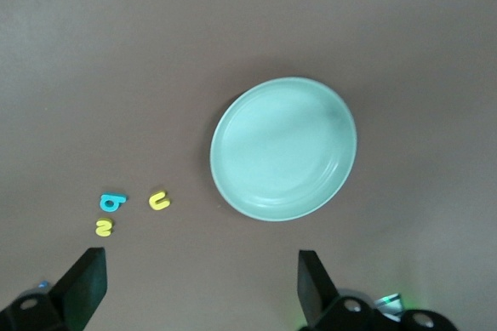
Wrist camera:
Input: Which direction, left or right, aligns the end effector with the blue plate at pixel x=284, y=144?
A. right
B. left
Output: A
Input: Tool tip moves 10 cm along its heading. Still short of the blue plate at pixel x=284, y=144 afterwards?
A. No
B. Yes
Output: B
